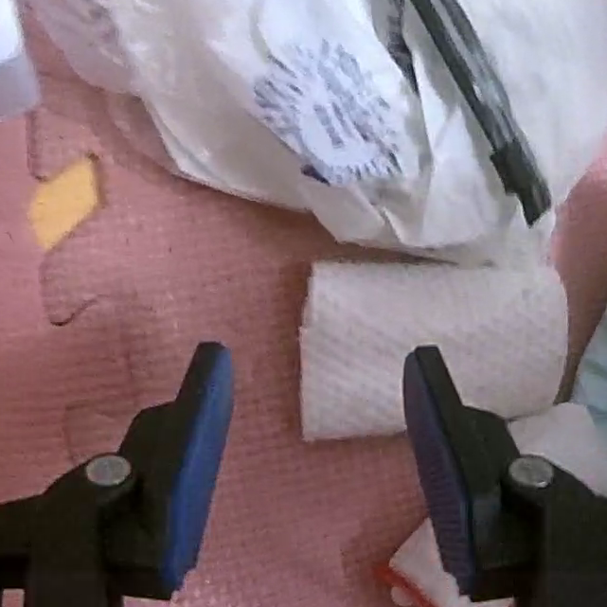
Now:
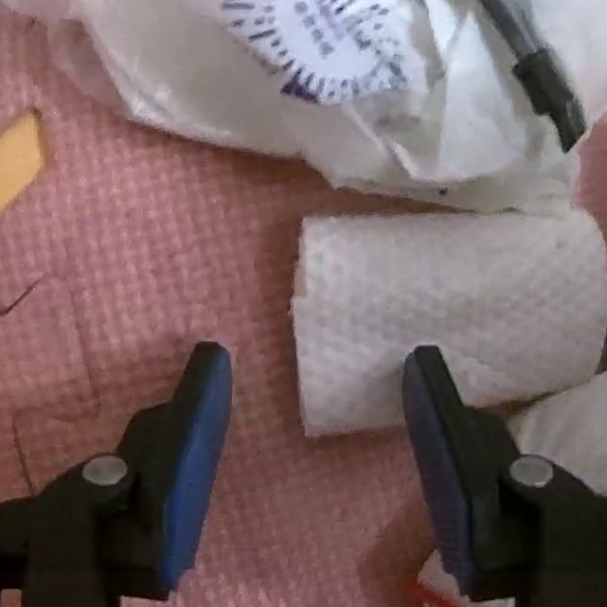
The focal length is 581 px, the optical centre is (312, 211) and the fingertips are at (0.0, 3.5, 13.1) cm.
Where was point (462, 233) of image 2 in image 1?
[443, 281]
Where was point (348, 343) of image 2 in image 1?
[341, 367]
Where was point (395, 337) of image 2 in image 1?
[381, 365]
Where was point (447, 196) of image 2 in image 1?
[432, 252]
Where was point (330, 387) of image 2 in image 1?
[325, 402]
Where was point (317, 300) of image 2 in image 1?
[319, 331]
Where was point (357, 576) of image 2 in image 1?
[339, 558]
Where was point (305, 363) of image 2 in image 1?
[306, 381]
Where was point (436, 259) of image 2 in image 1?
[419, 302]
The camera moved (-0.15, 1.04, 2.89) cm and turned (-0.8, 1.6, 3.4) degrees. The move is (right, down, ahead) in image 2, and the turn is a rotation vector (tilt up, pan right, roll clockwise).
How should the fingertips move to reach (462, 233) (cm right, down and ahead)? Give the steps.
In image 1: (443, 281)
Lens distortion: small
Corrected for the turn = (443, 281) rotated by (0.8, -1.6, -3.4) degrees = (430, 265)
Shift in x = 430 - 462 = -32 px
Pixels from centre = 430 - 312 = 118 px
Depth = (focal length * move right - pixels from centre * move ahead) / shift = (581 * (-0.15) - 118 * 2.89) / (-32) = (-87.15 - 341.02) / (-32) = -428.17 / (-32) = 13.4 cm
Right of the camera = (x - centre x) * depth / focal length = (462 - 312) * 13.4 / 581 = 3.5 cm
Down from the camera = (y - centre y) * depth / focal length = (233 - 211) * 13.4 / 581 = 0.5 cm
Offset = (right, down, depth) - fingertips = (3.5, 0.5, 13.4) - (0.0, 3.5, 13.1) = (3.5, -3.0, 0.3) cm
If I closed now, would that point be between the fingertips? no
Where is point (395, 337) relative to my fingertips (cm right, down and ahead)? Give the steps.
In image 1: (381, 365)
Lens distortion: small
Corrected for the turn = (381, 365) rotated by (0.8, -1.6, -3.4) degrees = (373, 352)
Shift in x = 373 - 395 = -22 px
Pixels from centre = 373 - 312 = 61 px
Depth = (focal length * move right - pixels from centre * move ahead) / shift = (581 * (-0.15) - 61 * 2.89) / (-22) = (-87.15 - 176.29) / (-22) = -263.44 / (-22) = 12.0 cm
Right of the camera = (x - centre x) * depth / focal length = (395 - 312) * 12.0 / 581 = 1.7 cm
Down from the camera = (y - centre y) * depth / focal length = (337 - 211) * 12.0 / 581 = 2.6 cm
Offset = (right, down, depth) - fingertips = (1.7, 2.6, 12.0) - (0.0, 3.5, 13.1) = (1.7, -0.9, -1.1) cm
If I closed now, would that point be between the fingertips? maybe
